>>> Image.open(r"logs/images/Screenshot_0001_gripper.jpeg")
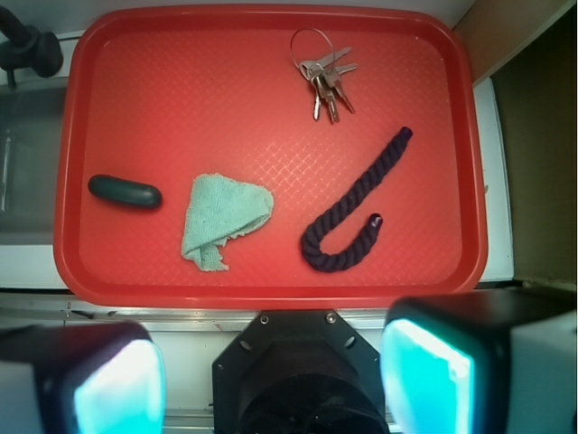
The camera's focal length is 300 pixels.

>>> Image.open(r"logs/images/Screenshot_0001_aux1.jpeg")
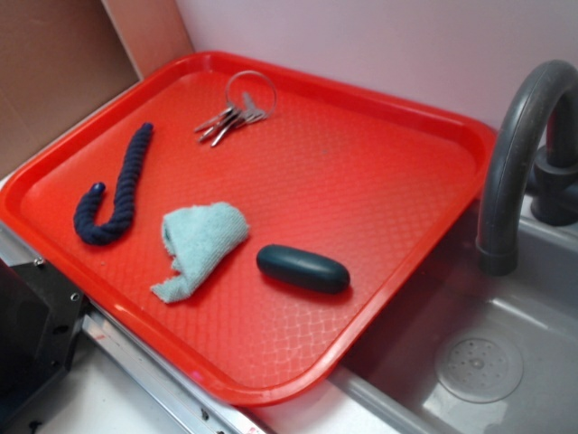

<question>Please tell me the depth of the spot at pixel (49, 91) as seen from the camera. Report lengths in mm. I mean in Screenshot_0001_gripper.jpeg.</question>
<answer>305 millimeters</answer>
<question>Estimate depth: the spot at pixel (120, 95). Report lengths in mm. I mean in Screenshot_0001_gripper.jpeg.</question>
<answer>298 millimeters</answer>
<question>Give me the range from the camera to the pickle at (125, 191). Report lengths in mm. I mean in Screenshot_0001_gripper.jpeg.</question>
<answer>274 millimeters</answer>
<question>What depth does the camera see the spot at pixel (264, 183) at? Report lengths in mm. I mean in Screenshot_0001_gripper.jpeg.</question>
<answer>288 millimeters</answer>
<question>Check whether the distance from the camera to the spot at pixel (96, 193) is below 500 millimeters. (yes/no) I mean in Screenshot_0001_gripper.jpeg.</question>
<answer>yes</answer>
